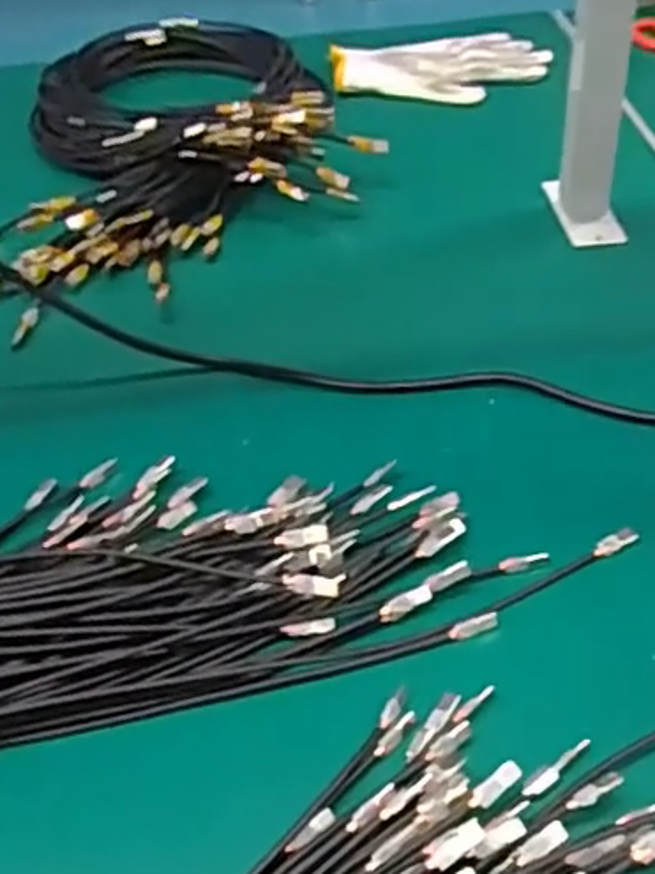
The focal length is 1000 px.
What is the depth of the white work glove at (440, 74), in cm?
91.6
